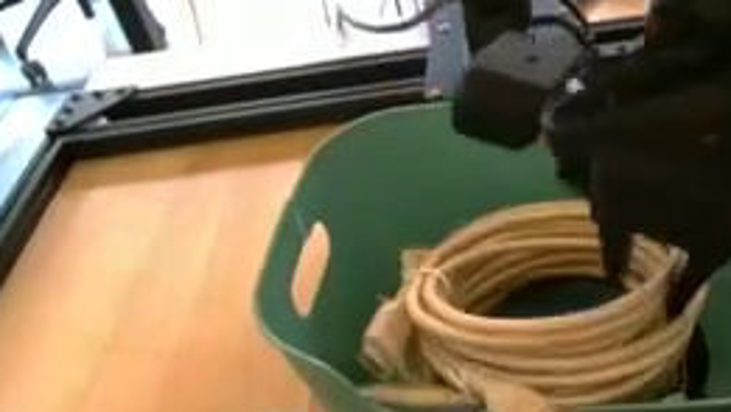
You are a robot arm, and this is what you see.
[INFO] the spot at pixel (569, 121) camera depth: 348 millimeters
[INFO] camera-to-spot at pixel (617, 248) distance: 381 millimeters
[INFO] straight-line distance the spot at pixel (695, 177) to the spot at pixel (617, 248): 80 millimeters
